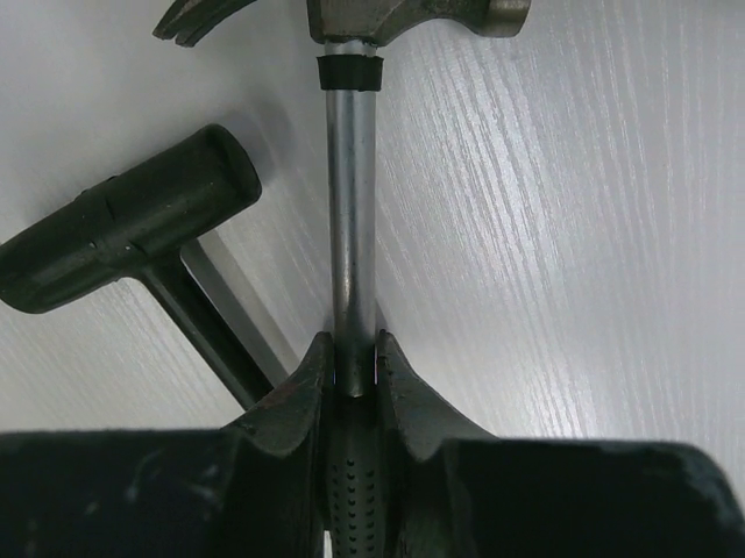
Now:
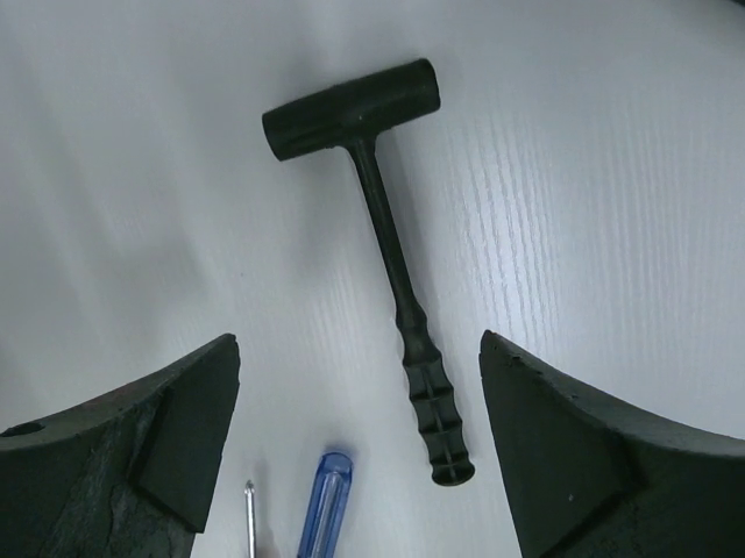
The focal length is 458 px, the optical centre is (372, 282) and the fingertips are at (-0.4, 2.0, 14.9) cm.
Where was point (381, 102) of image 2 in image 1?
[149, 220]
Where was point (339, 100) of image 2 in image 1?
[86, 227]
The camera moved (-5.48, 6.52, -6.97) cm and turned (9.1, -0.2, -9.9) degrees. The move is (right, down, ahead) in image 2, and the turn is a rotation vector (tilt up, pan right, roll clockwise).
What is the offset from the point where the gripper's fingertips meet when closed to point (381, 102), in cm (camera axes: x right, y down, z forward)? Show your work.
Match in image 1: (149, 220)
Lens distortion: small
Corrected for the turn = (149, 220) rotated by (-9.1, 0.2, 9.9) degrees = (162, 256)
Disparity in x = 162 - 381 = -219 px
Pixels from centre = 162 - 372 = -210 px
Depth = (focal length * move right - pixels from centre * move ahead) / disparity = (458 * (-5.48) - (-210) * (-6.97)) / (-219) = (-2509.84 - 1463.7) / (-219) = -3973.54 / (-219) = 18.1 cm
Right of the camera = (x - centre x) * depth / focal length = (381 - 372) * 18.1 / 458 = 0.4 cm
Down from the camera = (y - centre y) * depth / focal length = (102 - 282) * 18.1 / 458 = -7.1 cm
From the fingertips = (right, down, depth) - fingertips = (0.4, -7.1, 18.1) - (-0.4, 2.0, 14.9) = (0.8, -9.1, 3.2) cm
Would closing now pinch that exact spot? no
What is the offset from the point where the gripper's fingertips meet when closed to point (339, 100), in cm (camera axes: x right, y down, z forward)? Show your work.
Match in image 1: (86, 227)
Lens distortion: small
Corrected for the turn = (86, 227) rotated by (-9.1, 0.2, 9.9) degrees = (100, 252)
Disparity in x = 100 - 339 = -239 px
Pixels from centre = 100 - 372 = -272 px
Depth = (focal length * move right - pixels from centre * move ahead) / disparity = (458 * (-5.48) - (-272) * (-6.97)) / (-239) = (-2509.84 - 1895.84) / (-239) = -4405.68 / (-239) = 18.4 cm
Right of the camera = (x - centre x) * depth / focal length = (339 - 372) * 18.4 / 458 = -1.3 cm
Down from the camera = (y - centre y) * depth / focal length = (100 - 282) * 18.4 / 458 = -7.3 cm
From the fingertips = (right, down, depth) - fingertips = (-1.3, -7.3, 18.4) - (-0.4, 2.0, 14.9) = (-0.9, -9.3, 3.5) cm
Would closing now pinch that exact spot? no
